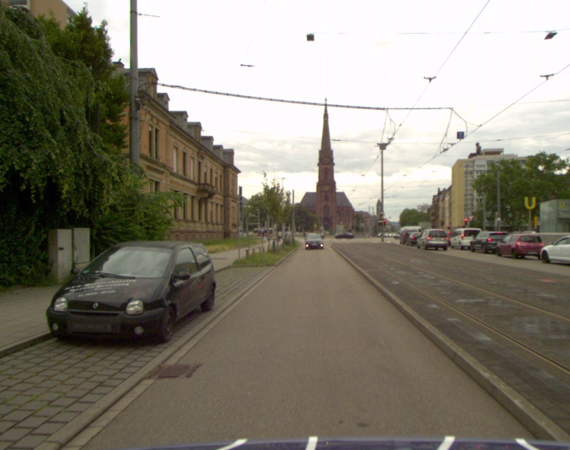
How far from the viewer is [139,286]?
7.28 m

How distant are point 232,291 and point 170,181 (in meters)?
24.5

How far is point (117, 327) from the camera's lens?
17.5 ft

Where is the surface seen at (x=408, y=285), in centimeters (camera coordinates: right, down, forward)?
(359, 173, 1122)

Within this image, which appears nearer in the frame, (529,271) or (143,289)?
(143,289)

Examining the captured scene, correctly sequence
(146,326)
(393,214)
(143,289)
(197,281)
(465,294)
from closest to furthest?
(146,326)
(143,289)
(197,281)
(465,294)
(393,214)

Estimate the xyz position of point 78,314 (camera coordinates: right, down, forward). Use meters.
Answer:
(-2.65, 1.17, 5.46)

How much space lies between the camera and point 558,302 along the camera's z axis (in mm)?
8170

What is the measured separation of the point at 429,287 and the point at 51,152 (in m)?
9.81

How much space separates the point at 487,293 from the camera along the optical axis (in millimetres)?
9623

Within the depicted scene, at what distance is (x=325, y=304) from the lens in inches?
362

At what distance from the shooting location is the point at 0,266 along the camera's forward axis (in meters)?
9.32

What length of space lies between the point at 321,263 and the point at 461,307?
44.0ft

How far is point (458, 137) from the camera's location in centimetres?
1704

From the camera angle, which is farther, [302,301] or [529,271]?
[529,271]

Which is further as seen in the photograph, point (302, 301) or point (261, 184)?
point (261, 184)

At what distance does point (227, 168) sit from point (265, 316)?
51.5 meters

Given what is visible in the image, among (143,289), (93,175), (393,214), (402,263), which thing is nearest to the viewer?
(143,289)

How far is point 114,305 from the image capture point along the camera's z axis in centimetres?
652

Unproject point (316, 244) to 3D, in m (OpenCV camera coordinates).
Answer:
(3.11, 1.79, 36.74)

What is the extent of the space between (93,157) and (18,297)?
3.68 m

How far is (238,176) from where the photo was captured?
63361 millimetres

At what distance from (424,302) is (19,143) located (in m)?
8.99
